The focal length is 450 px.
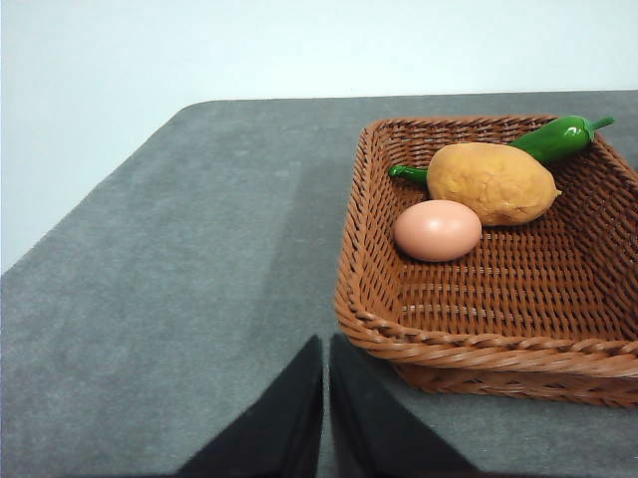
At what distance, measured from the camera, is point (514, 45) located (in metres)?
0.649

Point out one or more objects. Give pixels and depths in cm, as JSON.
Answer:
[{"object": "green pepper", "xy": [554, 138], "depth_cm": 36.3}, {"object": "orange-tan lumpy fruit", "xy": [491, 182], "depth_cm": 32.2}, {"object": "pale egg", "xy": [437, 229], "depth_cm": 30.0}, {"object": "grey table", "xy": [180, 279], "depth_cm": 33.7}]

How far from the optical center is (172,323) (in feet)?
0.982

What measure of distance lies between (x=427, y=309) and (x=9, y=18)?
74.9 centimetres

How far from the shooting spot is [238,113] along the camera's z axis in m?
0.679

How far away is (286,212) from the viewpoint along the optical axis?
414mm

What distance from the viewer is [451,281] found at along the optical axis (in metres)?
0.305

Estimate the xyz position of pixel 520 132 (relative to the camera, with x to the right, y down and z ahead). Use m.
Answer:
(0.176, -0.097, 0.413)

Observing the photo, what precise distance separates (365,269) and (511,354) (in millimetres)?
87

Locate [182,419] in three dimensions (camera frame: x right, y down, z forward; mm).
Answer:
(-75, 94, 238)

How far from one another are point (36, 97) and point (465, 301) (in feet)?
2.463

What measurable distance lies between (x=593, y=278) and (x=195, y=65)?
616 mm

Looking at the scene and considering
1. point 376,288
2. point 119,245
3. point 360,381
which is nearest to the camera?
point 360,381

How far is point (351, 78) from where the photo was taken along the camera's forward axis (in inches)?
27.07

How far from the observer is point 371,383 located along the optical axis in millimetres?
93

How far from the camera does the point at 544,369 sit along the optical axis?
0.185 m

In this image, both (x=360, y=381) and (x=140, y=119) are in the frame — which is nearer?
(x=360, y=381)

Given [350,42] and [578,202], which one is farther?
[350,42]
